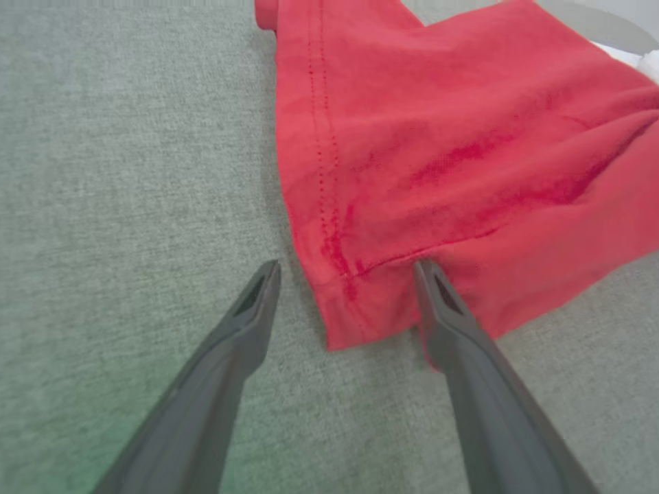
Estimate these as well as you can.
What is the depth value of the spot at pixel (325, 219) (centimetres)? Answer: 11.0 centimetres
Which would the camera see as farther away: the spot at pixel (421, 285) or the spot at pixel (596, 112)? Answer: the spot at pixel (596, 112)
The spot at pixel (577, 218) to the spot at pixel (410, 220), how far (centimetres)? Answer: 6.1 centimetres
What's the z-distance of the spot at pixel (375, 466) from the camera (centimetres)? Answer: 9.3 centimetres
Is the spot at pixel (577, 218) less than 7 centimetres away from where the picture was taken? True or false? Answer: false
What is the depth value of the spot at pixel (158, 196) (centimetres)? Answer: 11.1 centimetres
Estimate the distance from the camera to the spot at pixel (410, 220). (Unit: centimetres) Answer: 11.1 centimetres
